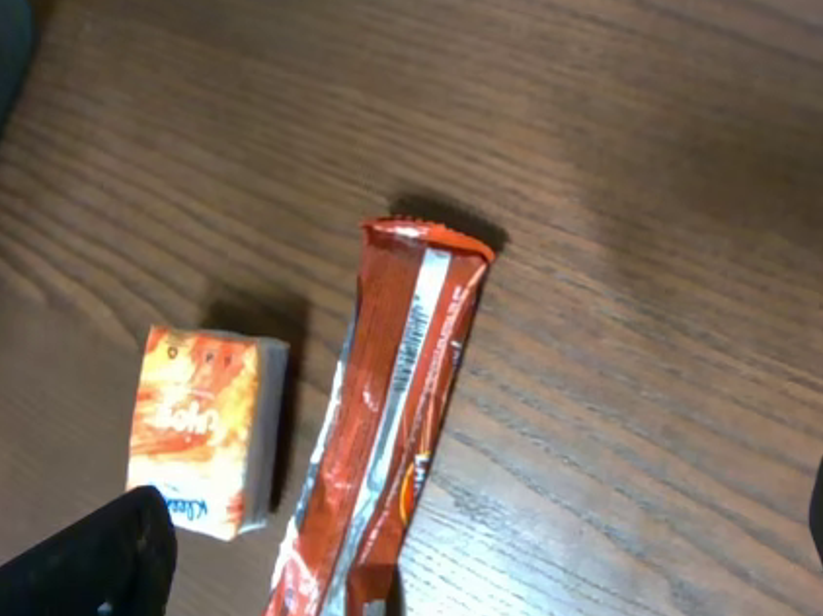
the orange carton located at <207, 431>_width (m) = 0.055
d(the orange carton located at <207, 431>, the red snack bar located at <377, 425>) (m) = 0.065
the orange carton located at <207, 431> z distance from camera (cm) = 23.1
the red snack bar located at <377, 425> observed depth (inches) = 8.6
